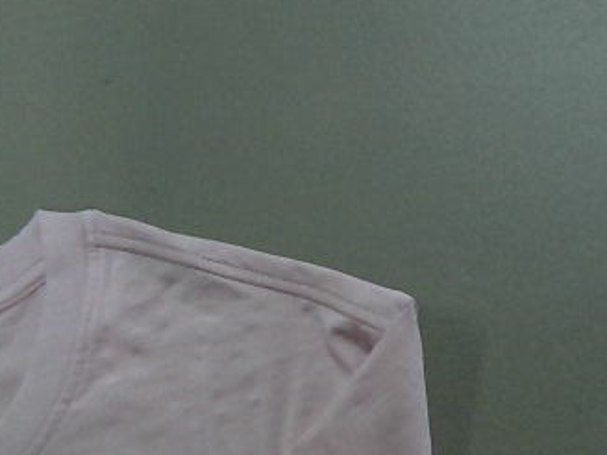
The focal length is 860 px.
The spot at pixel (x=295, y=307) lies at roughly 0.303 m from the camera.
From the lens, the spot at pixel (x=335, y=174) is about 0.312 m away.
The camera is separated from the spot at pixel (x=395, y=74) by 0.314 m.
The depth of the spot at pixel (x=71, y=341) is 0.327 m.
Going straight from the spot at pixel (x=395, y=74) to the spot at pixel (x=295, y=307) covers 0.093 m.
Measured from the camera, the spot at pixel (x=63, y=283) is 0.333 m away.
As far as I can tell, the spot at pixel (x=139, y=219) is 0.332 m from the camera.
The depth of the spot at pixel (x=445, y=283) is 0.290 m.
